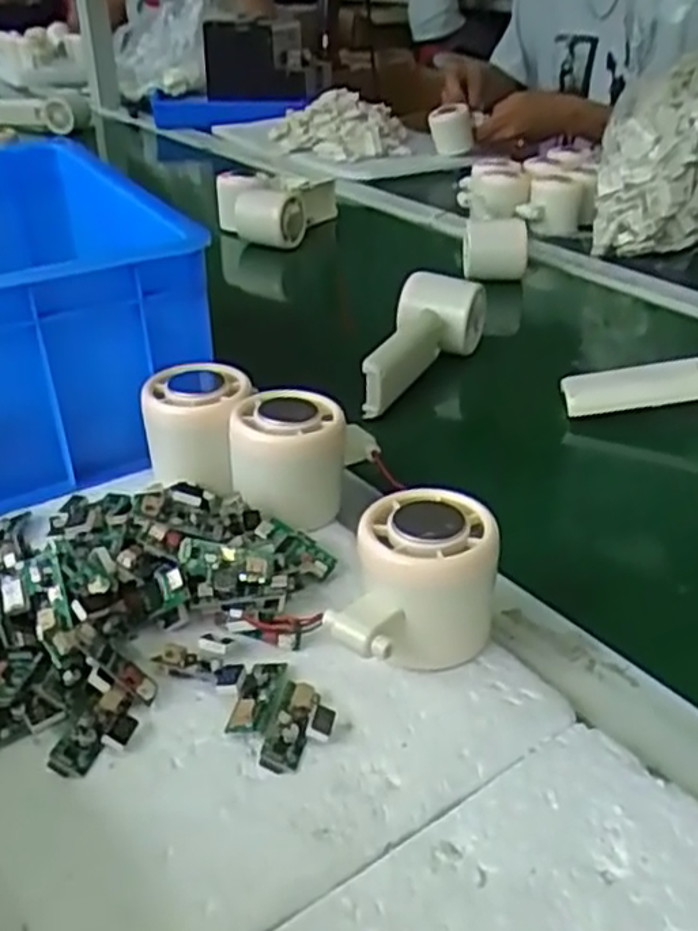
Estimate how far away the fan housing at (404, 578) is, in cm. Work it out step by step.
Endpoints: (416, 487), (416, 670)
Actual span ≈ 7.3 cm
Span in pixels = 670 − 487 = 183 px
Focal length ≈ 890 px
Depth = focal length × actual span / span in pixels = 890 × 7.3 / 183 = 35.5 cm
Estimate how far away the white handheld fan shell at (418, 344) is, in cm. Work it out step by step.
Endpoints: (448, 276), (373, 419)
Actual span ≈ 11.4 cm
Span in pixels = √((448 − 373)² + (419 − 276)²) = 161 px
Depth = focal length × actual span / span in pixels = 890 × 11.4 / 161 = 63.0 cm
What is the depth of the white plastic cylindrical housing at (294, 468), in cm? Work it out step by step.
Endpoints: (299, 389), (300, 530)
Actual span ≈ 7.1 cm
Span in pixels = √((300 − 299)² + (530 − 389)²) = 141 px
Depth = focal length × actual span / span in pixels = 890 × 7.1 / 141 = 44.8 cm
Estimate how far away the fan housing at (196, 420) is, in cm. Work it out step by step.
Endpoints: (212, 362), (212, 492)
Actual span ≈ 6.9 cm
Span in pixels = 492 − 362 = 130 px
Depth = focal length × actual span / span in pixels = 890 × 6.9 / 130 = 47.2 cm
